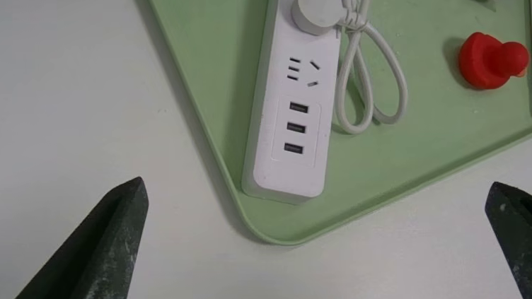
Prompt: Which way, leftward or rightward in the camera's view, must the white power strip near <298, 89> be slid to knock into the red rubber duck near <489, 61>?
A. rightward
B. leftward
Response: A.

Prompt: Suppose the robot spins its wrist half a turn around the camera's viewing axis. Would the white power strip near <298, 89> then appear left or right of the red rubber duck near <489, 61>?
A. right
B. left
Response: A.

